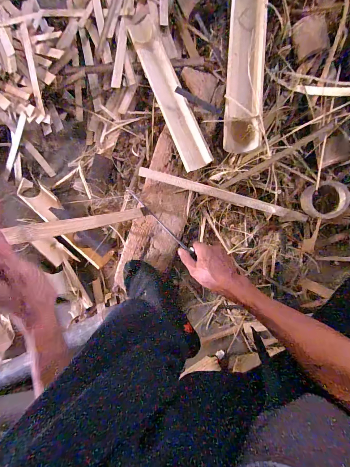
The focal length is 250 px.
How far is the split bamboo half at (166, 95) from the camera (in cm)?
57.5
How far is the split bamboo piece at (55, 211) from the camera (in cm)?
66.4
